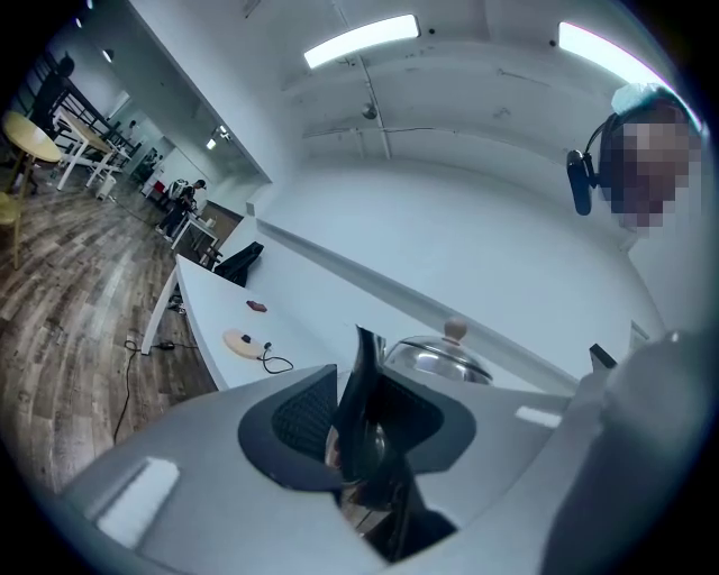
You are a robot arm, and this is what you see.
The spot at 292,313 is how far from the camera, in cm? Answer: 168.5 cm
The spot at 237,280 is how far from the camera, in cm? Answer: 206.9 cm
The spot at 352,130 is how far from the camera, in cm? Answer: 182.0 cm
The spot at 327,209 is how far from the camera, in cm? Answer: 195.9 cm
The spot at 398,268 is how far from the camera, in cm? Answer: 134.5 cm
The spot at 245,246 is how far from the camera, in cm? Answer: 241.3 cm
